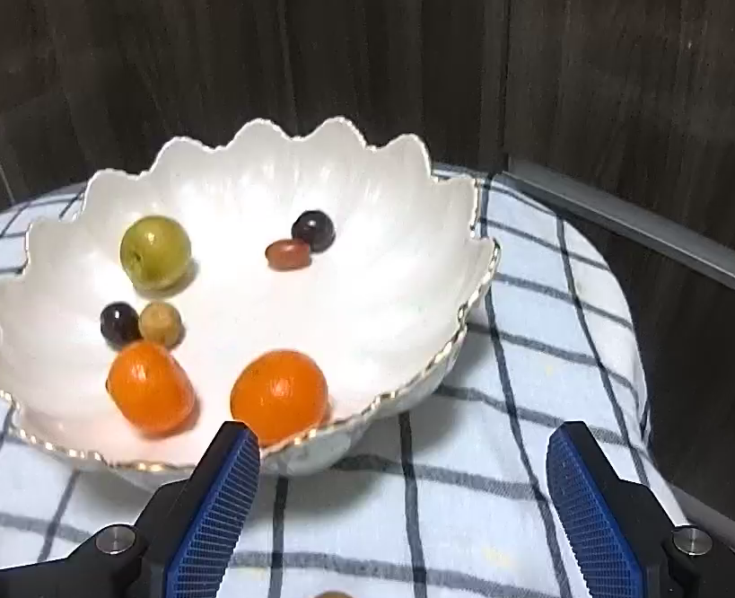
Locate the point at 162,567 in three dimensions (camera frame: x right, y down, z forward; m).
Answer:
(-0.032, 0.041, 0.074)

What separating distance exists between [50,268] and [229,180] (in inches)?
5.61

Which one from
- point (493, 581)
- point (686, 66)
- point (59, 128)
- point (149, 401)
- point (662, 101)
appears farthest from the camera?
point (59, 128)

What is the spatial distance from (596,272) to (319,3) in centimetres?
53.4

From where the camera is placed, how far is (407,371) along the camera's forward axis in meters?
0.255

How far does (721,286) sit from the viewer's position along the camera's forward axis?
43.9 cm

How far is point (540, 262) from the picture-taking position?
34.4cm

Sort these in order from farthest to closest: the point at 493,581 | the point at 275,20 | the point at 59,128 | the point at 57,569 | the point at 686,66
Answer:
1. the point at 275,20
2. the point at 59,128
3. the point at 686,66
4. the point at 493,581
5. the point at 57,569

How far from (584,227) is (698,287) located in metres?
0.134

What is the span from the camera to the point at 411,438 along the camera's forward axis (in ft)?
0.840

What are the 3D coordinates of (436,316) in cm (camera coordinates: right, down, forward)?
(3.5, 0.9, 28.1)

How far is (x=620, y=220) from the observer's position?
1.630 ft

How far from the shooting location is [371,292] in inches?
13.05

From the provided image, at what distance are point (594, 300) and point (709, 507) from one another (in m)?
0.471

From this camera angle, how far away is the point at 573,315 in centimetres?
30.6

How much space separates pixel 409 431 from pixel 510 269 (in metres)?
0.135

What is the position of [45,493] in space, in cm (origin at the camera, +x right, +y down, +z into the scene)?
(-16.8, 10.1, 24.0)

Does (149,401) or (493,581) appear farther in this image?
(149,401)

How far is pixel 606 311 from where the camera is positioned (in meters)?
0.313

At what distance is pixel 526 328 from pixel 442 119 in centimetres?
37.9

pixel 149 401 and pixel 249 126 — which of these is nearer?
pixel 149 401

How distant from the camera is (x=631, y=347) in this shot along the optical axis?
0.293 metres

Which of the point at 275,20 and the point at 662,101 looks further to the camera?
the point at 275,20
